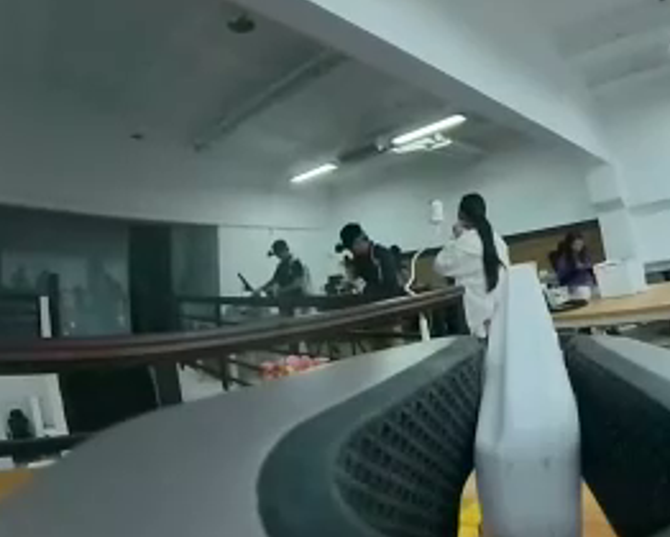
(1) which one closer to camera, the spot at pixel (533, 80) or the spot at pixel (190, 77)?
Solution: The spot at pixel (533, 80)
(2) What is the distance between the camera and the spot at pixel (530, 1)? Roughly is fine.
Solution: 283 centimeters
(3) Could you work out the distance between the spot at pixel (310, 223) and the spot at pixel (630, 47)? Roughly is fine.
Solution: 617 centimeters
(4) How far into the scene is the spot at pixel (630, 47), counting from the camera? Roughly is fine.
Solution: 298 centimeters
